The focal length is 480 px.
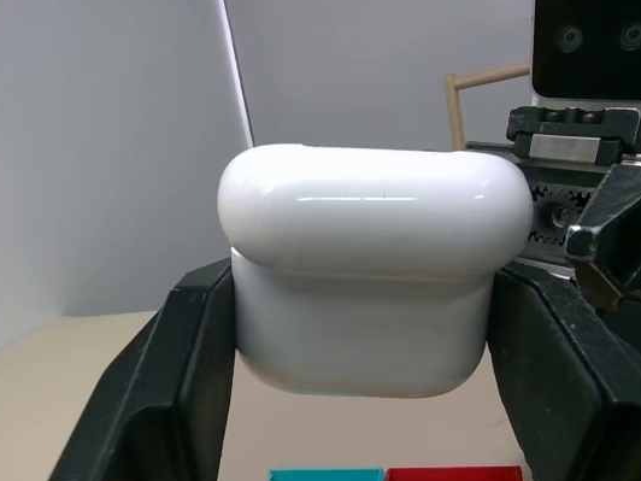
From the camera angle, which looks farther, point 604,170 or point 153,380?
point 604,170

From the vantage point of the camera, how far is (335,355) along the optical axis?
0.289 ft

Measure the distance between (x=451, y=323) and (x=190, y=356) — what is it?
0.152 ft

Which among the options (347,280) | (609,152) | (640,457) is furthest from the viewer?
(609,152)

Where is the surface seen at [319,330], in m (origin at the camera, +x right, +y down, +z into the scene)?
(0.000, 0.017, 0.087)

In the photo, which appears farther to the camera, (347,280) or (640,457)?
(347,280)

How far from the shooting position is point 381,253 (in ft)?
0.248

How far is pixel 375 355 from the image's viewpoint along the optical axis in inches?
3.43

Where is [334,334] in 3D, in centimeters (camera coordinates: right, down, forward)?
(0.3, 1.7, 8.7)

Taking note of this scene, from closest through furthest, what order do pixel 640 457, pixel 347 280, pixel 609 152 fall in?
pixel 640 457
pixel 347 280
pixel 609 152

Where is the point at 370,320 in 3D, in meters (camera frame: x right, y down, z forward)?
(0.009, 0.014, 0.085)

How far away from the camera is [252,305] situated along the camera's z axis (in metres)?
0.087

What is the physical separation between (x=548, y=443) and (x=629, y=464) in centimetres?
1.1

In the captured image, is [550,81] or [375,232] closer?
[375,232]

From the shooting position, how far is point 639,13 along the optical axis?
146mm

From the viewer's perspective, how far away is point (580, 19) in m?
0.154

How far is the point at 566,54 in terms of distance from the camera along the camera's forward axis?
15.9cm

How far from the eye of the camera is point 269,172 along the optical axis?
0.247 feet

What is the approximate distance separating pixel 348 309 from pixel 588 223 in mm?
49

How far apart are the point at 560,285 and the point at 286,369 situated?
0.166 feet

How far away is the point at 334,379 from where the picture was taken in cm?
9.0

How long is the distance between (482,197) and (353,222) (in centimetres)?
2.0
